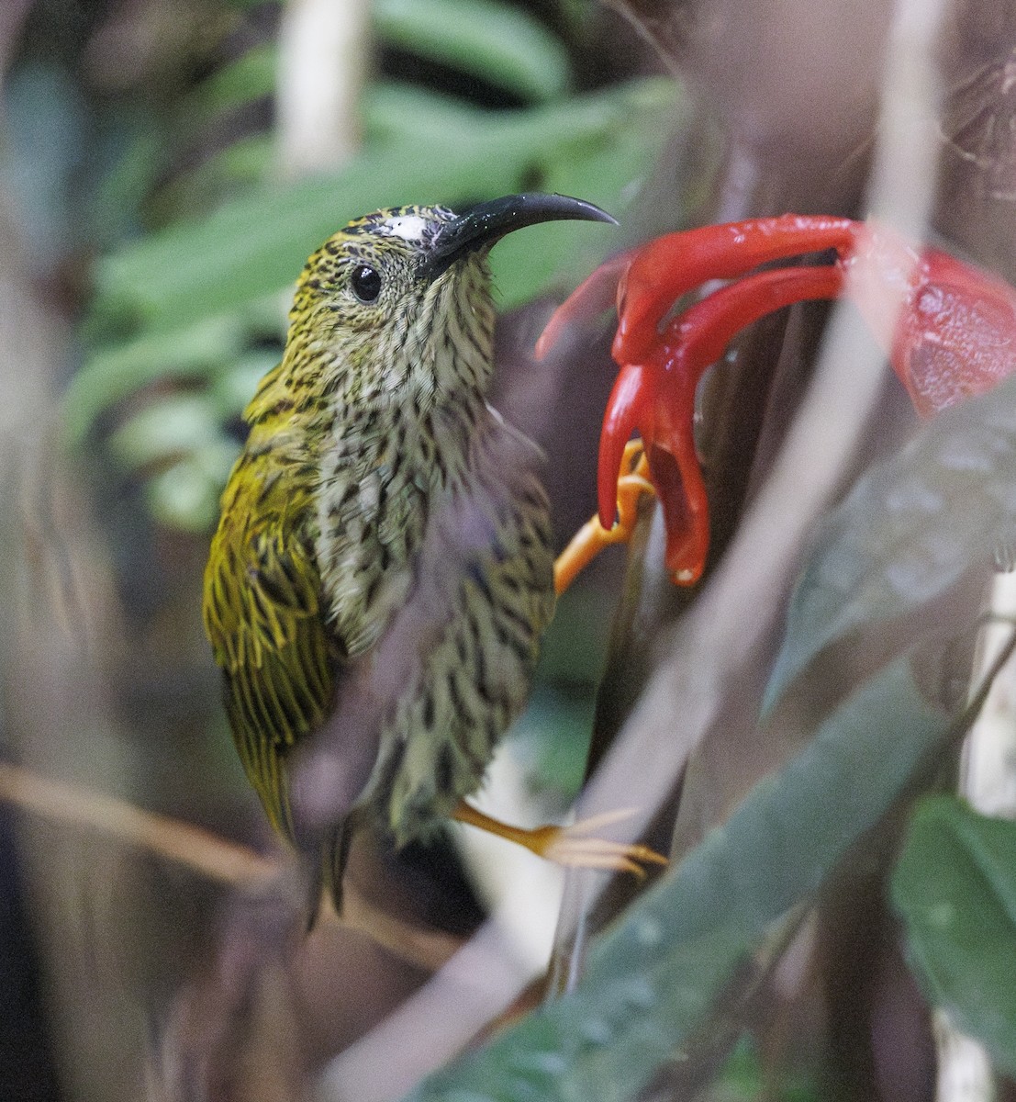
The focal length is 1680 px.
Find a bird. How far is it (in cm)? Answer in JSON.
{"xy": [390, 540], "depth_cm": 29.9}
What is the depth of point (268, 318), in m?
0.33
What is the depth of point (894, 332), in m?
0.27
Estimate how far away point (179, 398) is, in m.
0.34
